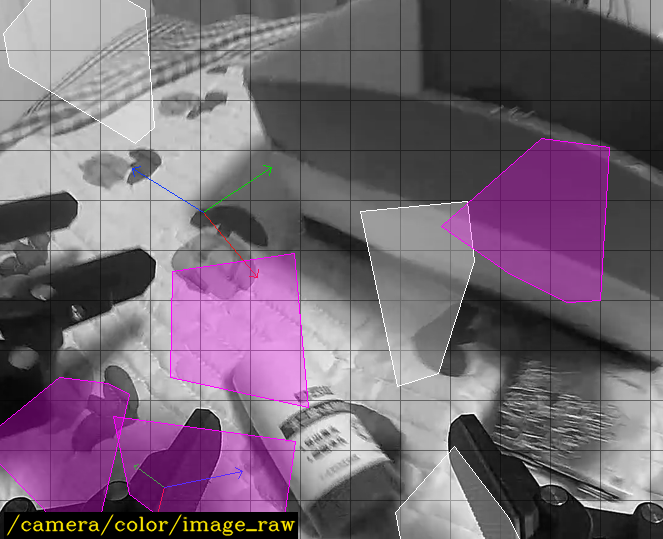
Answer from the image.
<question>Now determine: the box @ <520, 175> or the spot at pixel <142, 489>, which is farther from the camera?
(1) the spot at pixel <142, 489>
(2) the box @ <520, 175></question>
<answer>(2) the box @ <520, 175></answer>
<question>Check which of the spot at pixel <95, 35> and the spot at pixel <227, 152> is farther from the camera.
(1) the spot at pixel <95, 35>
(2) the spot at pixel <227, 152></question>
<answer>(1) the spot at pixel <95, 35></answer>
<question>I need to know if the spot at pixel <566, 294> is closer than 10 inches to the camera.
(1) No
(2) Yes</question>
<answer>(2) Yes</answer>
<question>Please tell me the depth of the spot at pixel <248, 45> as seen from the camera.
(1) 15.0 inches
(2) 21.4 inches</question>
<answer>(1) 15.0 inches</answer>
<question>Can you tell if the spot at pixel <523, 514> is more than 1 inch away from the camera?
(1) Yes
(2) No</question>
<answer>(1) Yes</answer>
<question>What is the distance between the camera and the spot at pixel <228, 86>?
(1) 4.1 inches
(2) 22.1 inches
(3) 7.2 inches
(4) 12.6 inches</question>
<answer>(4) 12.6 inches</answer>
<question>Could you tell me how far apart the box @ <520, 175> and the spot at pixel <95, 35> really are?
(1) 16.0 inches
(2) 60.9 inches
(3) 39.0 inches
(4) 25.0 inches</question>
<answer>(3) 39.0 inches</answer>
